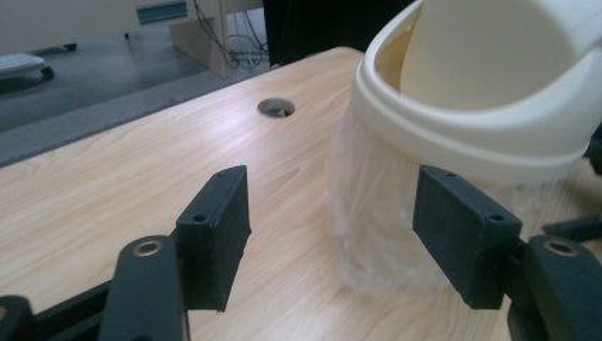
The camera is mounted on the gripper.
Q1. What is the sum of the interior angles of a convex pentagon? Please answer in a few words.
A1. 540 degrees

Q2. Give me the depth of the point at x=369, y=213. Use inches.
A2. 8 in

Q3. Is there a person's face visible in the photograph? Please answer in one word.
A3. No

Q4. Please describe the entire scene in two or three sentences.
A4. Two black gripper fingers extend into the foreground over a light wood-grain tabletop that has a round hole near its far edge. On the right stands a cream container with a thick rim and a translucent-looking lower part. Beyond the table, a grey floor, some loose cables and a dark object are visible.

Q5. Give me the range from the camera to the point at x=420, y=162. Use inches.
A5. 6 in

Q6. Can you tell how far the point at x=405, y=138 is from the camera? Use inches.
A6. 6 in

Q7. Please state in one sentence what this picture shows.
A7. The picture shows a black two-fingered gripper above a wooden-topped table, with a cream-coloured bin-like container standing on the right.

